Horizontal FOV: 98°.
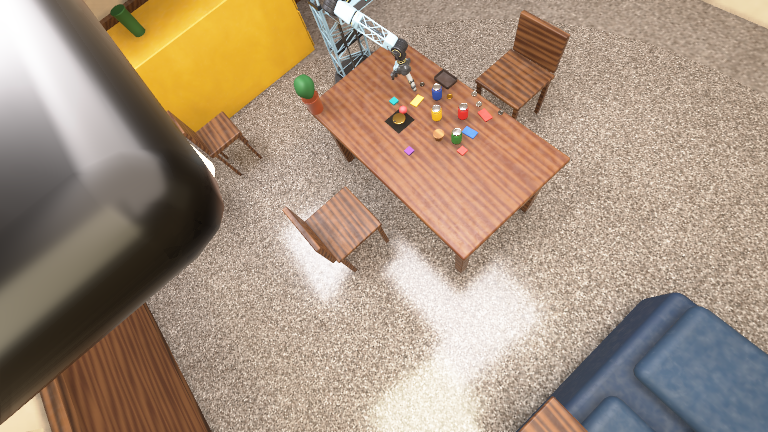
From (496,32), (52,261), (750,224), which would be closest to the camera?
(52,261)

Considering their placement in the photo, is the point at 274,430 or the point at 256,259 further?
the point at 256,259

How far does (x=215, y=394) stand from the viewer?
105.37 inches

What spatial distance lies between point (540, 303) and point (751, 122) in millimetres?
2229

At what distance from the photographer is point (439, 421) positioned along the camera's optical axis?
2.339 metres

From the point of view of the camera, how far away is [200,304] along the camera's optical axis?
296.9 cm

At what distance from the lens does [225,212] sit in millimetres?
3256

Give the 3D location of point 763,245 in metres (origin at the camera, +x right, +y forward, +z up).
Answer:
(2.645, 2.354, -0.206)

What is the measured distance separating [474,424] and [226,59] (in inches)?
145.81

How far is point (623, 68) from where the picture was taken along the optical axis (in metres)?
3.023

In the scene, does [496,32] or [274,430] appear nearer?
[274,430]

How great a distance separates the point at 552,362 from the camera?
233.9cm

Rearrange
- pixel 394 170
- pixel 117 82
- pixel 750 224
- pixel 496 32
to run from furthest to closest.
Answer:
1. pixel 496 32
2. pixel 750 224
3. pixel 394 170
4. pixel 117 82

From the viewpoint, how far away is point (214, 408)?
2641mm

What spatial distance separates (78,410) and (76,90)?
262.0cm

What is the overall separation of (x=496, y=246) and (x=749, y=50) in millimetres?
2763

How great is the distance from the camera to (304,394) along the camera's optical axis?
255.7cm

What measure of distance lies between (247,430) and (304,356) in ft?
2.163

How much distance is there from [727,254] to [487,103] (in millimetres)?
2009

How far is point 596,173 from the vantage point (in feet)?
8.988

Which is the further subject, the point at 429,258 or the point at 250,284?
the point at 250,284

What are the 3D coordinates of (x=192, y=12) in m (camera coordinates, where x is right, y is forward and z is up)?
(-1.635, 2.884, 1.737)

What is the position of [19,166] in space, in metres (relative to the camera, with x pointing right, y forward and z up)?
(-0.150, 0.139, 0.020)
